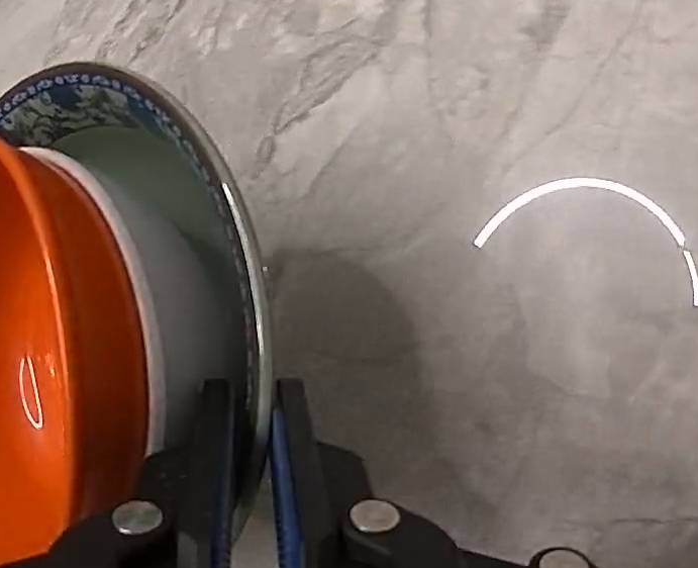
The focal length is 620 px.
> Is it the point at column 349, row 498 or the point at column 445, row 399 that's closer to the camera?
The point at column 349, row 498
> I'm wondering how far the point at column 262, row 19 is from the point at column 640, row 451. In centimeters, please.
23.8 cm
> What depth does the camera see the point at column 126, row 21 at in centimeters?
31.8 cm
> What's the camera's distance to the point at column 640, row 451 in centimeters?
17.6 cm
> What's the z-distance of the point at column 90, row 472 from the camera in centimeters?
10.2 cm
